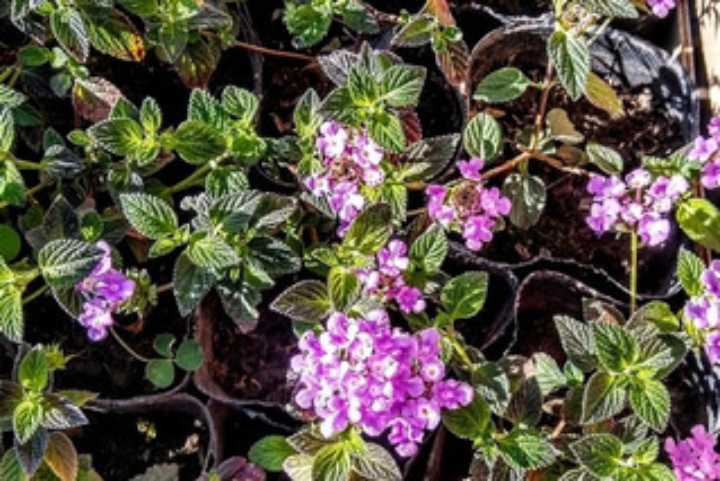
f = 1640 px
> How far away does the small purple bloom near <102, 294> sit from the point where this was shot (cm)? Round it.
It's roughly 51 centimeters from the lens.
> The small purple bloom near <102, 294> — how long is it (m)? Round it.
Looks like 0.03 meters.
